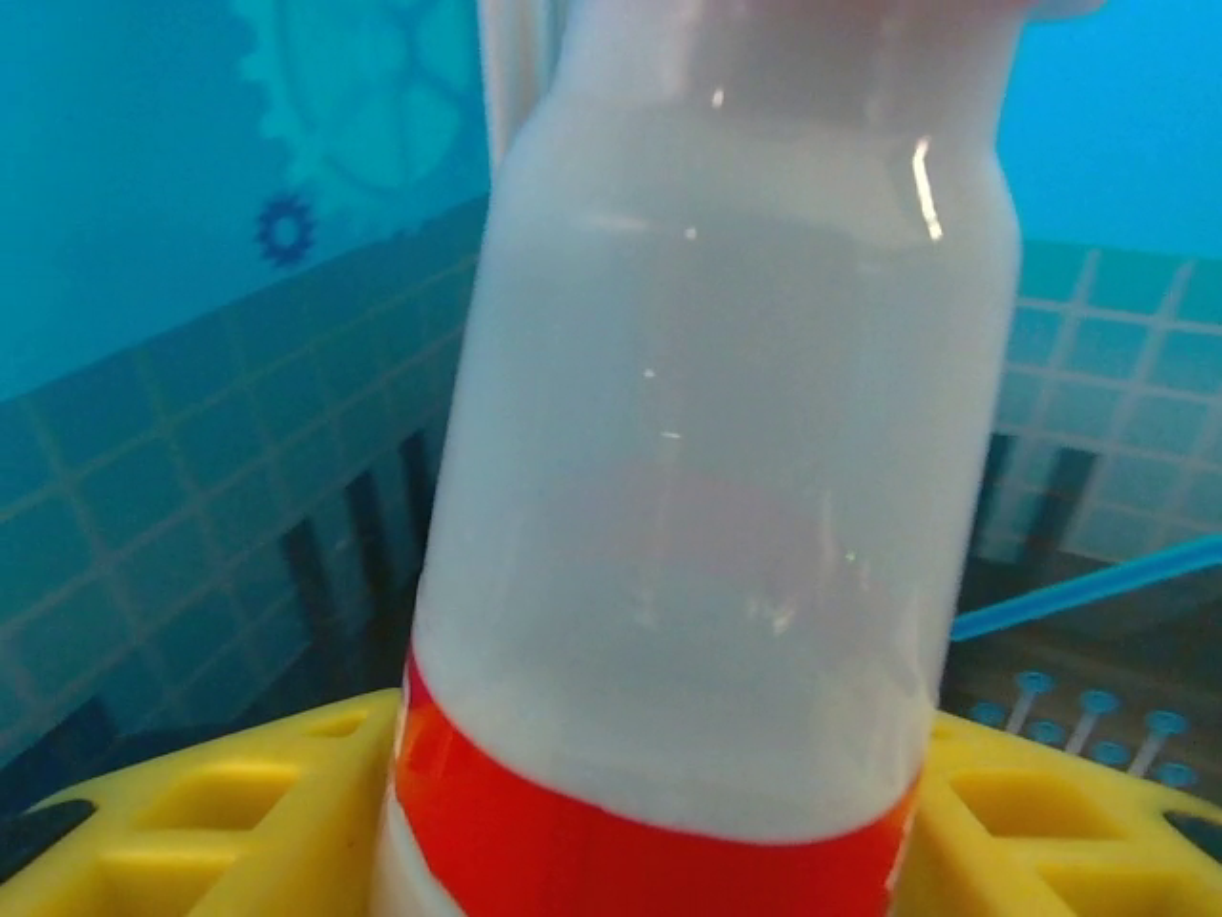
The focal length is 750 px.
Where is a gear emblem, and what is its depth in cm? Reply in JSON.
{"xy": [287, 224], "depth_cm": 29.2}
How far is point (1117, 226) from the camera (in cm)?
34.1
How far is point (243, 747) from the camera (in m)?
0.074
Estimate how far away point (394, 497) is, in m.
0.398
